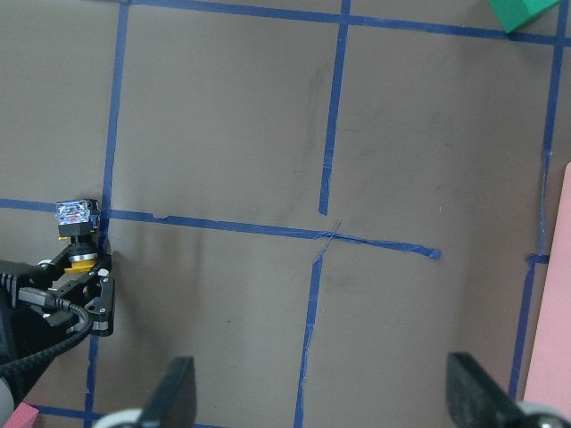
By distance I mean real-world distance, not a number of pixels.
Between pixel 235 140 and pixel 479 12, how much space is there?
0.969 ft

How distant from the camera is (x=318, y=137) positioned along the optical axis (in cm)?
45.3

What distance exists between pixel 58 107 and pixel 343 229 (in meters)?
0.343

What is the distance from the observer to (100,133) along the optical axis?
45.7 cm

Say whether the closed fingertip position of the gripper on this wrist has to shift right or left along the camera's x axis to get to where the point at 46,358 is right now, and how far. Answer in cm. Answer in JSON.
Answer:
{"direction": "left", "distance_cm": 19.4}

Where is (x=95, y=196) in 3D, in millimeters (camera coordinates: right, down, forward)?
(-213, -21, 461)

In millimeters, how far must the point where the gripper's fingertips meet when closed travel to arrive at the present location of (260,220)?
306

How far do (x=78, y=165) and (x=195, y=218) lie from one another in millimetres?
143

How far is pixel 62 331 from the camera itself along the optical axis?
0.349 meters

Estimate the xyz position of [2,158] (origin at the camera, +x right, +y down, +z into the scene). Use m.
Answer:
(-0.318, -0.064, 0.461)

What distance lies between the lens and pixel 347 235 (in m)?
0.458

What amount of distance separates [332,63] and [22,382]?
0.406m

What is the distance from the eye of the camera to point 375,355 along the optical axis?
46.4cm

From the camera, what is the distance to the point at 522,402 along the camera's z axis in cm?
46.2

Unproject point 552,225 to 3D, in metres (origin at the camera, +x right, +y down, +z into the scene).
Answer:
(0.292, 0.011, 0.453)

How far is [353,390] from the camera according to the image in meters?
0.467

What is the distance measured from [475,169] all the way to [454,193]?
1.31 inches

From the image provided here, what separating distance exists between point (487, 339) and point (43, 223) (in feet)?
1.685

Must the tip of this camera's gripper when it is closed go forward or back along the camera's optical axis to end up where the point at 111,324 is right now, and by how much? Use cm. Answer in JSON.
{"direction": "forward", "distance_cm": 21.7}

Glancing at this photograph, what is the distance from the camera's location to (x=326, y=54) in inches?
17.65

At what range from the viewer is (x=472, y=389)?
124 millimetres

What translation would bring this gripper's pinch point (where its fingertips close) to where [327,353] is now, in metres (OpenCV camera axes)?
(0.034, 0.098, 0.305)
